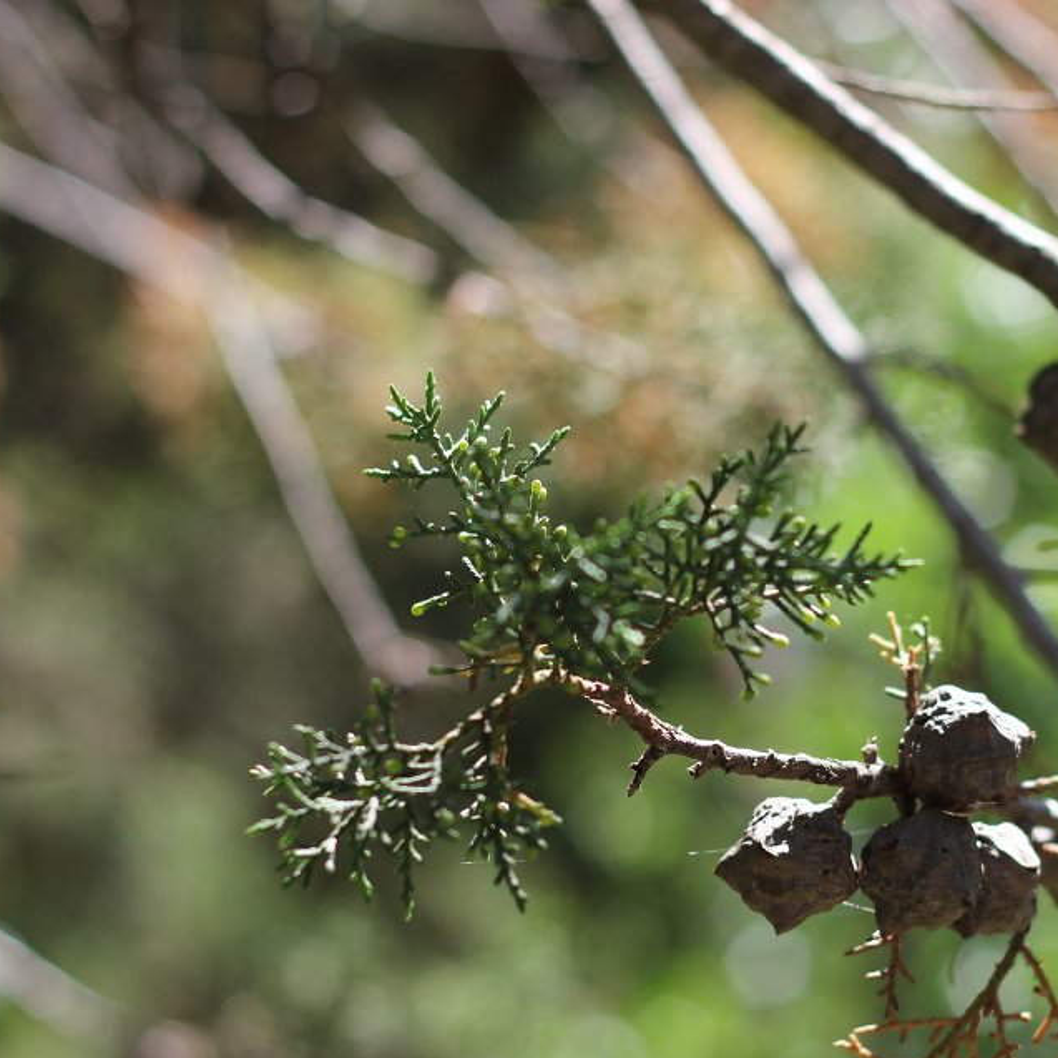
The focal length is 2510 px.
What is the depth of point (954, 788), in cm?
38.4
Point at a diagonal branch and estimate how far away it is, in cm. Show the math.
Position in the image: (723, 751)
Endpoints: (568, 688), (899, 791)
Span in pixels = √((899 − 568)² + (791 − 688)²) = 347 px
Real span ≈ 5.3 cm
Distance = focal length × real span ÷ span in pixels = 2510 × 5.3 ÷ 347 = 38.3 cm
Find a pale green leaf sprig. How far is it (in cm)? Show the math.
Position in the image: (548, 631)
Endpoints: (254, 829), (793, 452)
Span in pixels = √((793 − 254)² + (829 − 452)²) = 658 px
Real span ≈ 9.8 cm
Distance = focal length × real span ÷ span in pixels = 2510 × 9.8 ÷ 658 = 37.4 cm
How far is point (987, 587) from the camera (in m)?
0.56
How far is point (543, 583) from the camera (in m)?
0.36
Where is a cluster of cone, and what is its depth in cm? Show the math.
Position in the image: (907, 847)
Endpoints: (743, 899), (1035, 739)
Span in pixels = √((1035 − 743)² + (899 − 739)²) = 333 px
Real span ≈ 5.1 cm
Distance = focal length × real span ÷ span in pixels = 2510 × 5.1 ÷ 333 = 38.4 cm
